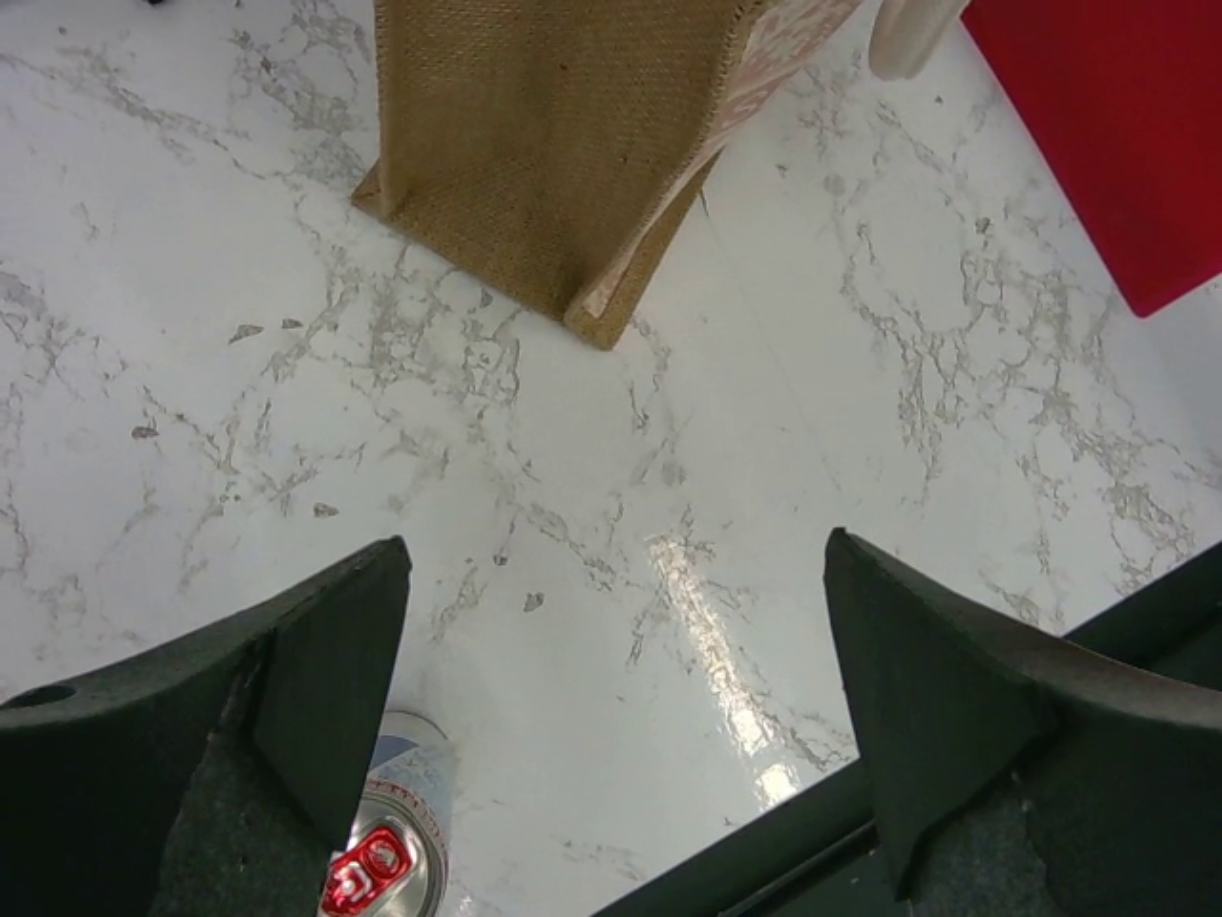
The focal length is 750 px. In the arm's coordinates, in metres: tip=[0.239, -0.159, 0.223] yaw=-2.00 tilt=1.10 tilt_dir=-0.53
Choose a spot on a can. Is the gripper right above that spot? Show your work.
Can: pixel (388, 860)
Going straight down, the gripper lands at: (533, 595)
Gap right in the picture: about -0.047 m
Gap up in the picture: about -0.077 m
Picture right, in the arm's axes = (cos(yaw), sin(yaw)) = (cos(-2.00), sin(-2.00)) = (-0.416, -0.909)
Picture up, in the arm's axes = (-sin(yaw), cos(yaw)) = (0.909, -0.416)
Move = gap right * picture right + gap up * picture up = -0.047 * (-0.416, -0.909) + (-0.077) * (0.909, -0.416) = (-0.050, 0.075) m
New position = tip + move = (0.239, -0.159) + (-0.050, 0.075) = (0.189, -0.084) m
Distance to move = sqrt((-0.050)^2 + 0.075^2) = 0.090 m
Lined up (within 0.02 m)? 0.090 >= 0.02, so no
